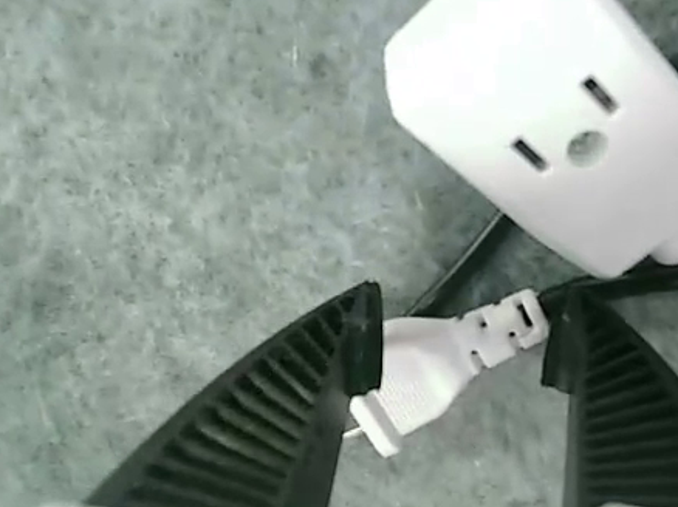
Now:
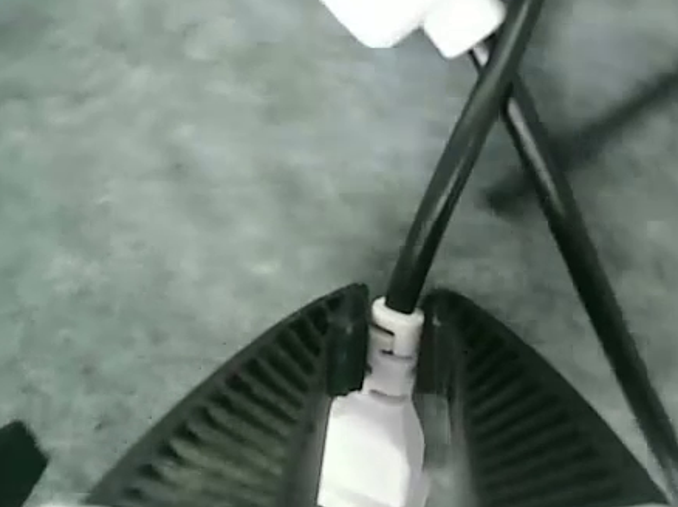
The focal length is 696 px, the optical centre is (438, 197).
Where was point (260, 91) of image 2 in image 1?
[223, 294]
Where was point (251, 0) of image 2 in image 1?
[197, 226]
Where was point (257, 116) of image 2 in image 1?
[226, 315]
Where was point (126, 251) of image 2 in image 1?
hidden
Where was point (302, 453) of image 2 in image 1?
on the gripper
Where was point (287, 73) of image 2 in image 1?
[237, 273]
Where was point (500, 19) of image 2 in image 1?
moved
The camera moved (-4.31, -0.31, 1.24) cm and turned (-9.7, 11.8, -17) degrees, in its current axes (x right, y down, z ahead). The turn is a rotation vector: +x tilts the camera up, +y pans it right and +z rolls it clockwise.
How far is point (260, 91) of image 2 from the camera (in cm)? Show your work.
Match in image 1: (223, 294)
Lens distortion: small
Corrected for the turn = (223, 294) rotated by (9.7, -11.8, 17) degrees = (52, 85)
Parallax in x = 52 - 260 = -208 px
Pixels from centre = 52 - 438 = -386 px
Depth = (focal length * move right - pixels from centre * move ahead) / parallax = (696 * (-4.31) - (-386) * 1.24) / (-208) = (-2999.76 - (-478.64)) / (-208) = -2521.12 / (-208) = 12.1 cm
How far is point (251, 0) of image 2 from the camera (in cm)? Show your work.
Match in image 1: (197, 226)
Lens distortion: small
Corrected for the turn = (197, 226) rotated by (9.7, -11.8, 17) degrees = (38, 2)
Parallax in x = 38 - 251 = -213 px
Pixels from centre = 38 - 438 = -400 px
Depth = (focal length * move right - pixels from centre * move ahead) / parallax = (696 * (-4.31) - (-400) * 1.24) / (-213) = (-2999.76 - (-496)) / (-213) = -2503.76 / (-213) = 11.8 cm
